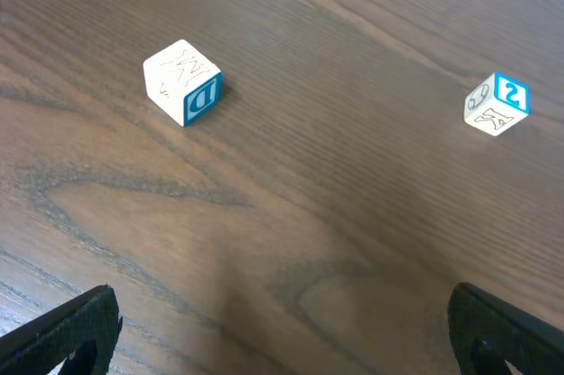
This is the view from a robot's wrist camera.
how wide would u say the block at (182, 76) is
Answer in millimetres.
41 millimetres
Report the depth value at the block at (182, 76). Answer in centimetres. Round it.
18 centimetres
